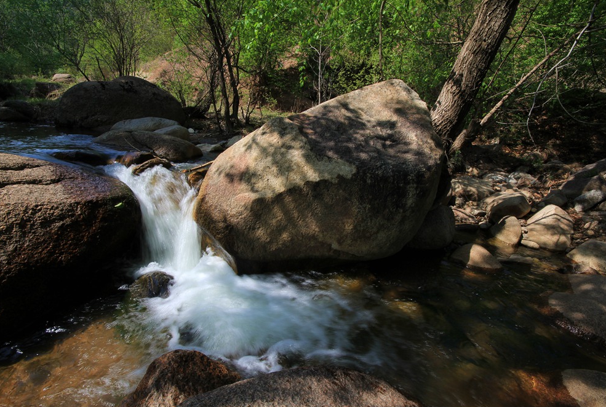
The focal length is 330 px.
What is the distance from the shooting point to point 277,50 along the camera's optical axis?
41.1ft

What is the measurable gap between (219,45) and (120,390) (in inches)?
424

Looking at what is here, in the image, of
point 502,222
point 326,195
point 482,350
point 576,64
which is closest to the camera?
point 482,350

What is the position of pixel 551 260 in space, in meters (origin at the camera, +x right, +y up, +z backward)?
(3.83, -0.89, -5.21)

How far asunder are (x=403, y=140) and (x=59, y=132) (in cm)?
1090

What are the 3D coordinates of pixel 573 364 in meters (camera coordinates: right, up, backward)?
(2.54, -1.51, -3.18)

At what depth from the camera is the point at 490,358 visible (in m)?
3.25

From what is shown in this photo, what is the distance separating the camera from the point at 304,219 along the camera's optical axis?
4.25m

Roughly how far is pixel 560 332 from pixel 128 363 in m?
4.39

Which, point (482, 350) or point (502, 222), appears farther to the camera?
point (502, 222)

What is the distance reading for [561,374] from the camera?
9.95ft

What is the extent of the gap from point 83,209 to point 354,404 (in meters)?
3.71

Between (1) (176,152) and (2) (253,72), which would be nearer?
(1) (176,152)

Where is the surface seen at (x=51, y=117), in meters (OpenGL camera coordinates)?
(-9.76, 3.35, -12.84)

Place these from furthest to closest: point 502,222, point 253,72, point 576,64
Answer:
point 253,72 > point 576,64 > point 502,222

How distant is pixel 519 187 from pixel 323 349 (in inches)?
278

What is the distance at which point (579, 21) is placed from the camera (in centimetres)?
676

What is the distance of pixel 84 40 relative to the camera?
1802 cm

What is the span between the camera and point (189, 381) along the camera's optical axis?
8.27 feet

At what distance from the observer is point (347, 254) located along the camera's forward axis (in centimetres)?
445

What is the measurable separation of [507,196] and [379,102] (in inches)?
145

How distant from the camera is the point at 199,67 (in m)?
14.2
